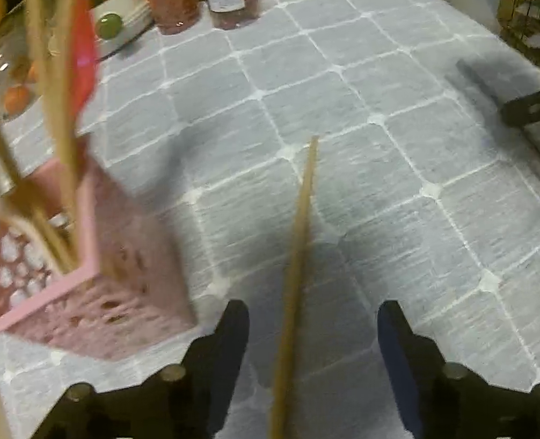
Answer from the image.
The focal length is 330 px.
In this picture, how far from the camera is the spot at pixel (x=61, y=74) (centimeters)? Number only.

9.1

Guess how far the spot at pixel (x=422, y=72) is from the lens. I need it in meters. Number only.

0.242

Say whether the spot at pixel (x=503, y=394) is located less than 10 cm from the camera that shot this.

yes

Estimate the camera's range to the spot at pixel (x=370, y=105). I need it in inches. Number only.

9.2

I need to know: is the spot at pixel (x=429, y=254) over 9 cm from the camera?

yes

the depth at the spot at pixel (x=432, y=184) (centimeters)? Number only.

19.4

